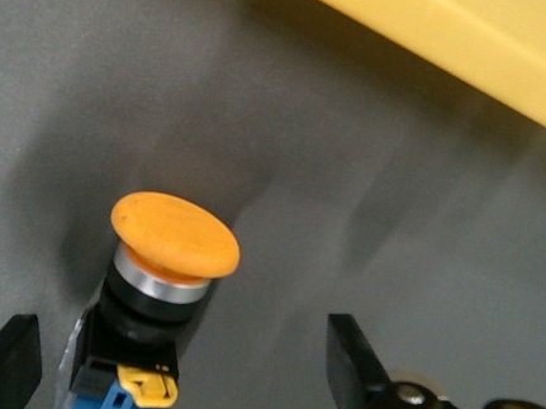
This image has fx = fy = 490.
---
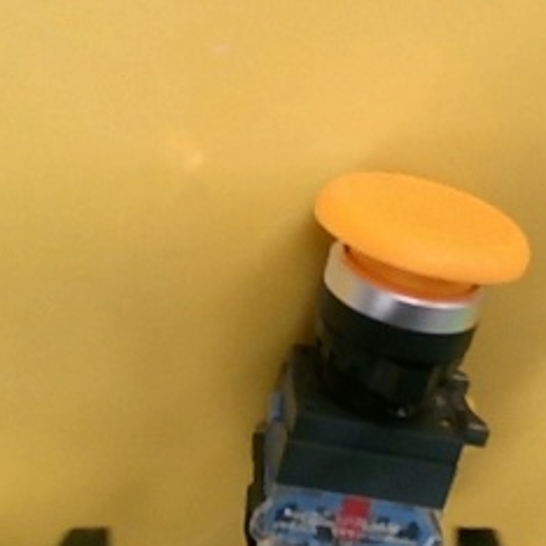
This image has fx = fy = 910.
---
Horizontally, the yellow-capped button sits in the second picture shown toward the right.
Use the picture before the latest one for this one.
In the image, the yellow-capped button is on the left.
